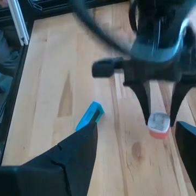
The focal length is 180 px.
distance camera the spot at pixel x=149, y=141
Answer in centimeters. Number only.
29.7

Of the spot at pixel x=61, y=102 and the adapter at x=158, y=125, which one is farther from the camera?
spot at pixel x=61, y=102

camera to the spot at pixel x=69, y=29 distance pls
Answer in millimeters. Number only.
515

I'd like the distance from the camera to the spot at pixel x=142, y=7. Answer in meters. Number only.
0.187

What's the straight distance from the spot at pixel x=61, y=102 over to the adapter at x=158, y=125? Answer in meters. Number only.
0.221

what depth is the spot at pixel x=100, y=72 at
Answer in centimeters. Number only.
23.6

